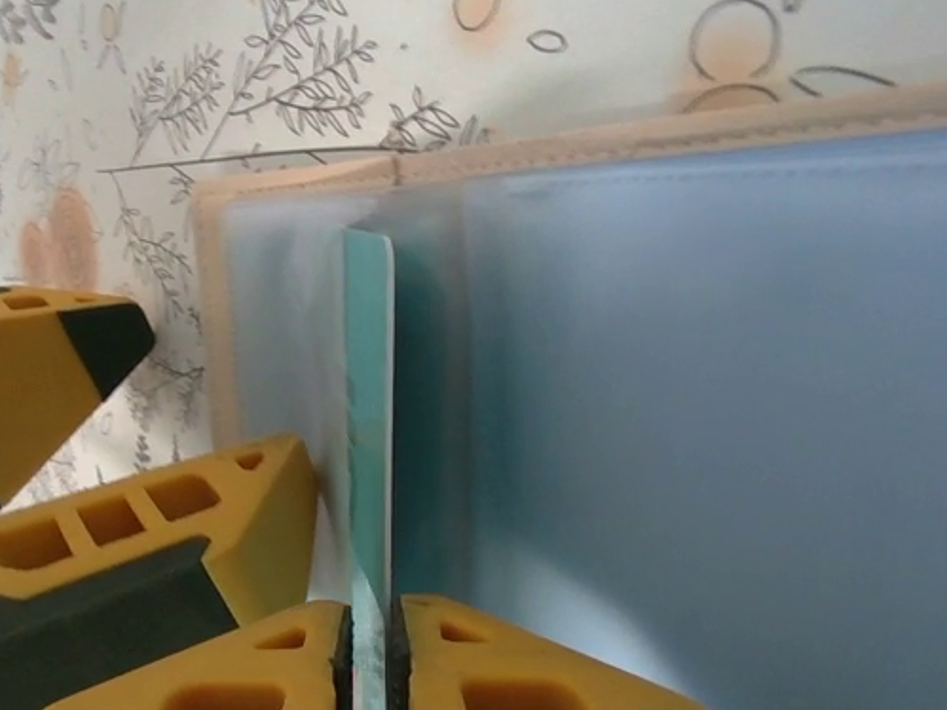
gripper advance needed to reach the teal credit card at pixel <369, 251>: 2.9 cm.
